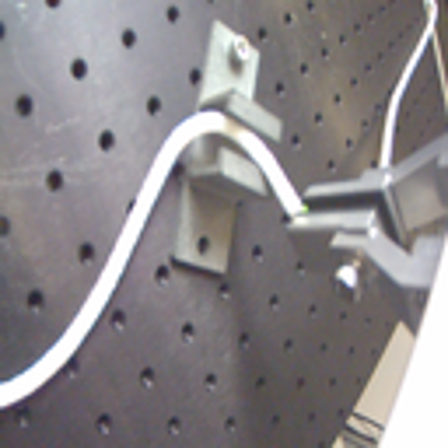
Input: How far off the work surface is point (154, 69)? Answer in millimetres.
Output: 0 millimeters
